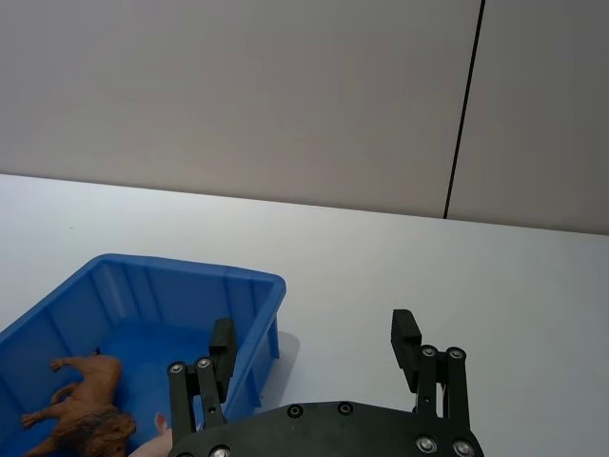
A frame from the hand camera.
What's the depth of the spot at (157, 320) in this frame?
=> Roughly 35.0 cm from the viewpoint.
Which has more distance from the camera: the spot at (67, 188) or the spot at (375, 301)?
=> The spot at (67, 188), I'd say.
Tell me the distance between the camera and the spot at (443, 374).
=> The depth is 14.5 cm.
